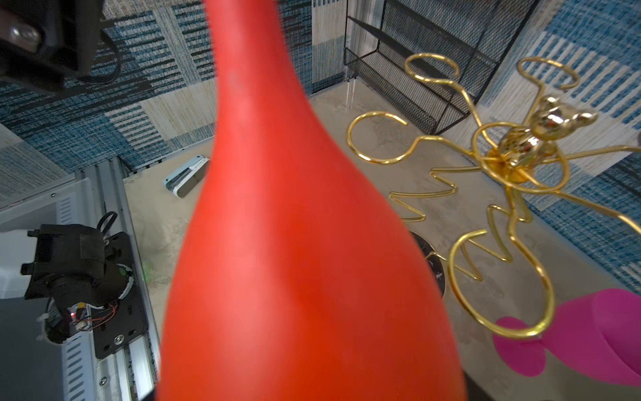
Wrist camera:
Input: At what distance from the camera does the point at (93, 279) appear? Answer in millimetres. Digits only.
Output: 305
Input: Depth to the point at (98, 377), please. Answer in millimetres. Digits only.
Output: 335
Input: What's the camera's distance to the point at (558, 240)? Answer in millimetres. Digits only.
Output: 464
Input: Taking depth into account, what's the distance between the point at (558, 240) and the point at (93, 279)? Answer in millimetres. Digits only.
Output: 817
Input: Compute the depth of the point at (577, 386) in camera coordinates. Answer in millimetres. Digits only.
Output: 332
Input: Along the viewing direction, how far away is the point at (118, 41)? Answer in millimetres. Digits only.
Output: 428
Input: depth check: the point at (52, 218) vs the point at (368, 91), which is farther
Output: point at (368, 91)
